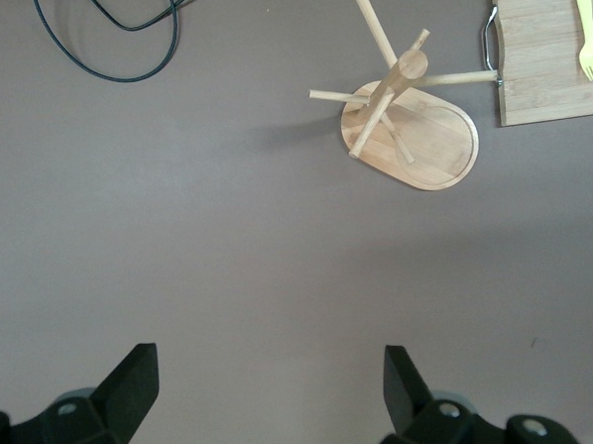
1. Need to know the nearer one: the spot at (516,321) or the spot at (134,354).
the spot at (134,354)
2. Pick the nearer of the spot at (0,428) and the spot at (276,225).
the spot at (0,428)
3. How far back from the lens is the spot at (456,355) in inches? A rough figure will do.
about 25 inches
